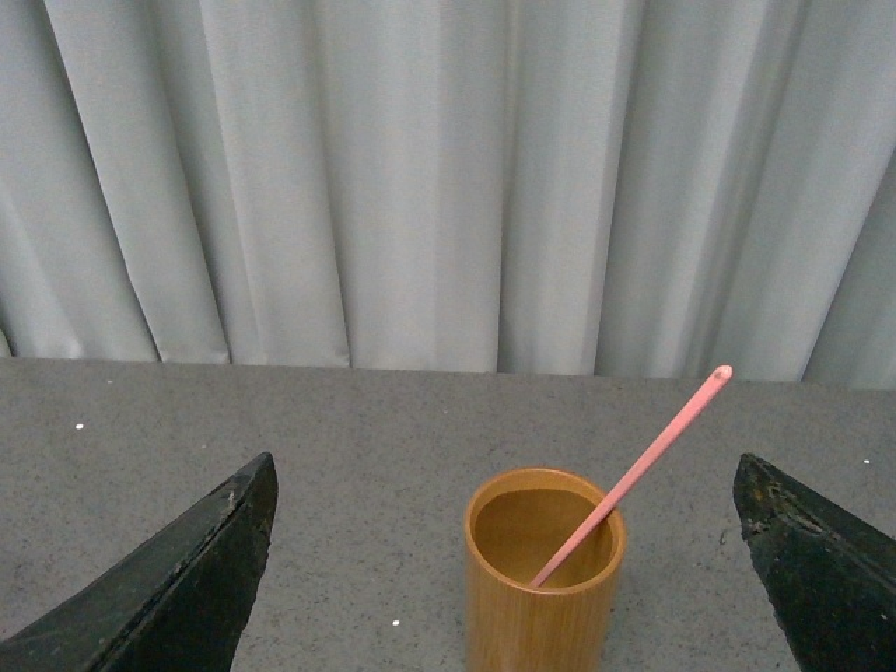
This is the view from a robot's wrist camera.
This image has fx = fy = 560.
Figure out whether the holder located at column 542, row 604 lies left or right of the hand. right
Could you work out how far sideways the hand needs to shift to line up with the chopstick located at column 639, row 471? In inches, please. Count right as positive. +3.4
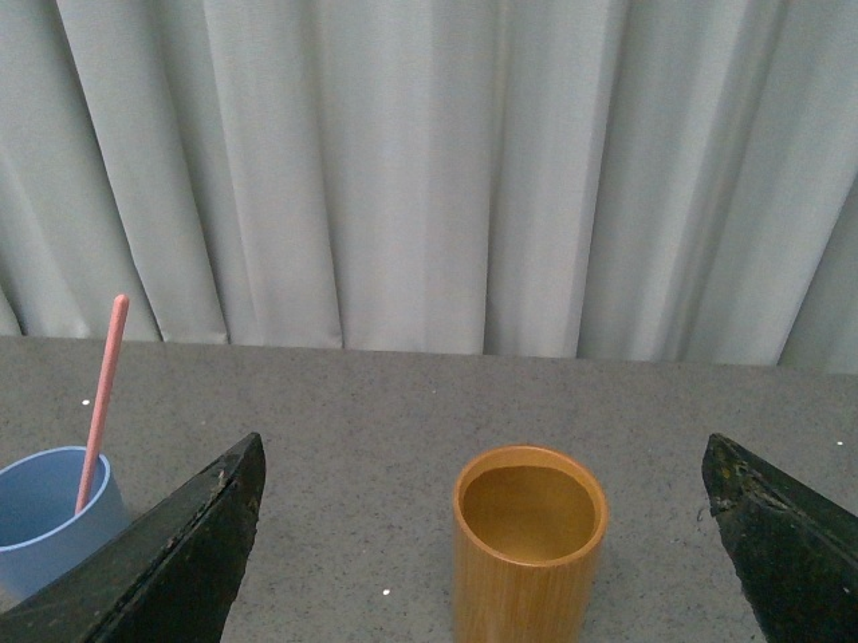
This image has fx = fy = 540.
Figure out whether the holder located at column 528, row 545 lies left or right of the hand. right
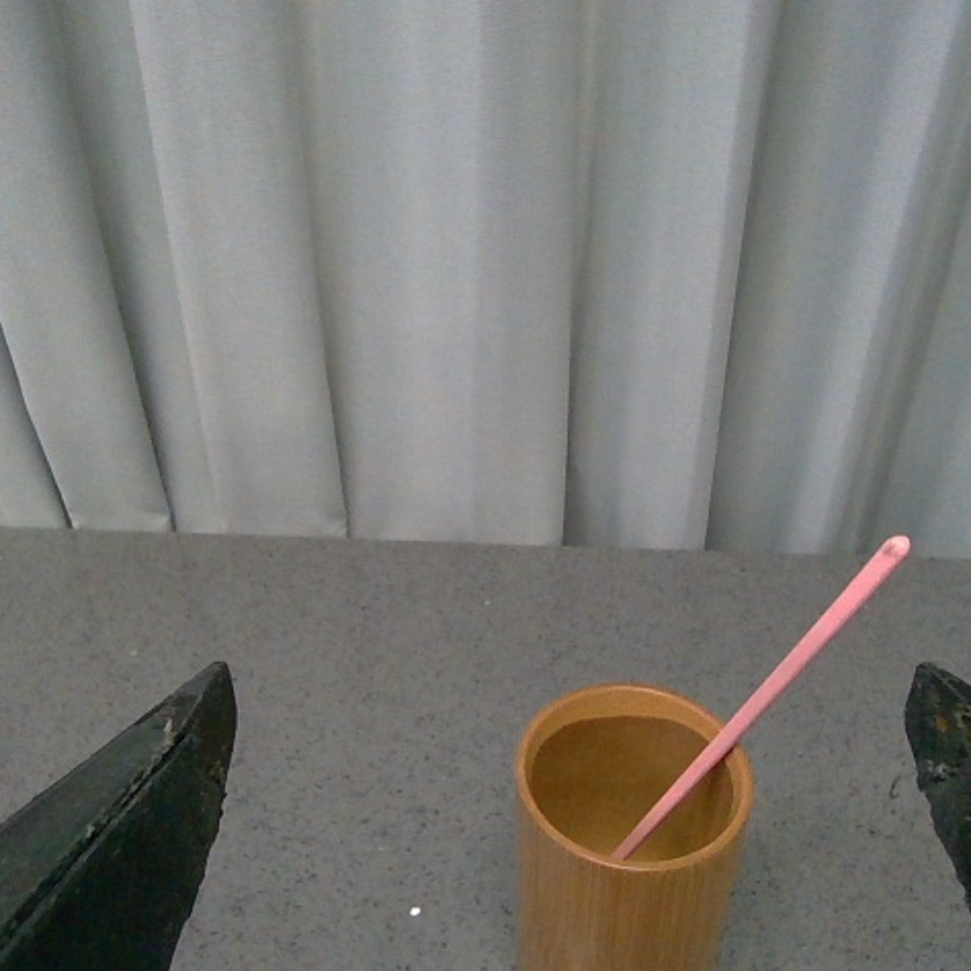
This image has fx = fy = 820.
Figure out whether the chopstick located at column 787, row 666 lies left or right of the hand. right
